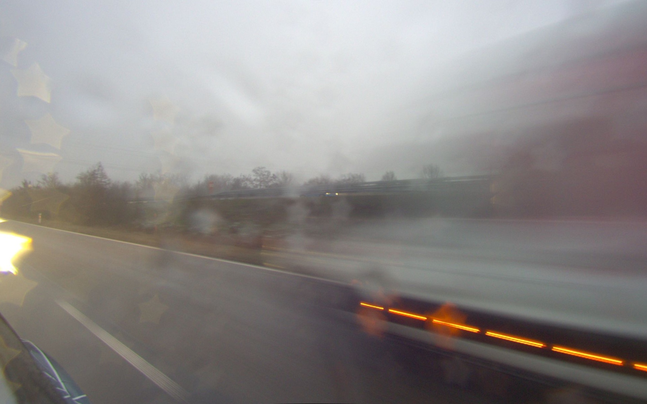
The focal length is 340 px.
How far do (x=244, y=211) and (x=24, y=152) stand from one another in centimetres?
2509

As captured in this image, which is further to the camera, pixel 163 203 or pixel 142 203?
pixel 142 203

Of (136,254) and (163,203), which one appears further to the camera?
(163,203)

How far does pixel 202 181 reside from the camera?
36.4 m

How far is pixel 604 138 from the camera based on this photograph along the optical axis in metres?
2.23

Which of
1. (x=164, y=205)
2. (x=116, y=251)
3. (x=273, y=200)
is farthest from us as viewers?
(x=164, y=205)

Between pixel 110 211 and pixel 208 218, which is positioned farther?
pixel 110 211

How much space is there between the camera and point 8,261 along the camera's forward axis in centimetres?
970

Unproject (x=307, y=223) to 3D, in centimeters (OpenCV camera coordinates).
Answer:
(-71, 144, 2186)

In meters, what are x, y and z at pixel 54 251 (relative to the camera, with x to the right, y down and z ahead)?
(-9.25, 1.72, 11.76)

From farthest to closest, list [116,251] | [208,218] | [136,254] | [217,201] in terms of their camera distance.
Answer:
[217,201] → [208,218] → [116,251] → [136,254]

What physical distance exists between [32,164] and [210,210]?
2942 centimetres

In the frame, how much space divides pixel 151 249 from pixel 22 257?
364 centimetres

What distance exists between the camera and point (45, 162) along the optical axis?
3119 mm

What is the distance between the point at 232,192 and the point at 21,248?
2020 cm

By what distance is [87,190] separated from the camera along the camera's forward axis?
46.6m

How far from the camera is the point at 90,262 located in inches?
371

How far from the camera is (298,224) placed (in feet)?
73.1

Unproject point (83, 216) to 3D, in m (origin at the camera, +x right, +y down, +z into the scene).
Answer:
(-26.16, 1.66, 37.40)

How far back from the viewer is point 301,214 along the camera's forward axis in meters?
23.0

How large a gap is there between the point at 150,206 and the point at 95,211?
25.0 feet

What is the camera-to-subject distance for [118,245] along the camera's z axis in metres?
13.4

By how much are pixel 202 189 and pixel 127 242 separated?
22648 millimetres
